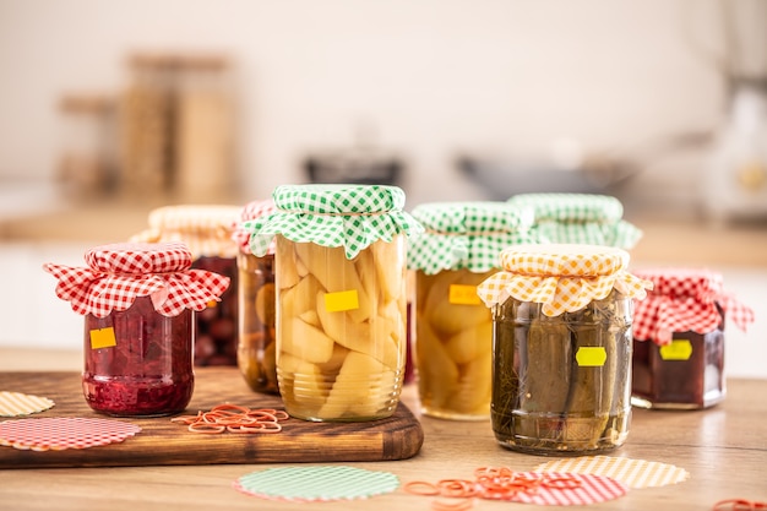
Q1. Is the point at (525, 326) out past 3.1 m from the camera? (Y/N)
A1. N

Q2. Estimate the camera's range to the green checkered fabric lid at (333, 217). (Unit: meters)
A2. 1.289 m.

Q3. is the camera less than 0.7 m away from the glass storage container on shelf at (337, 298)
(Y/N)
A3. N

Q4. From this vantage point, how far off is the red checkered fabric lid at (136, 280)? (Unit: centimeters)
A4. About 131.7 cm.

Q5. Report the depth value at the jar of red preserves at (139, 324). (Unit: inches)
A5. I'd estimate 51.9 in.

